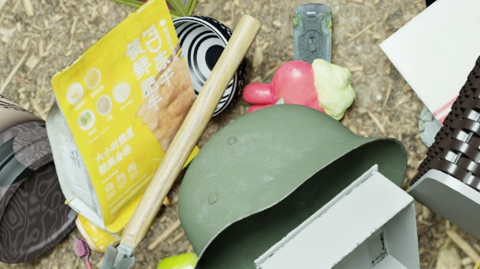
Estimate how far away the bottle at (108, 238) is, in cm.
86.6
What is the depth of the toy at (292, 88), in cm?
84.8
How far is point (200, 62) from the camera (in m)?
0.832
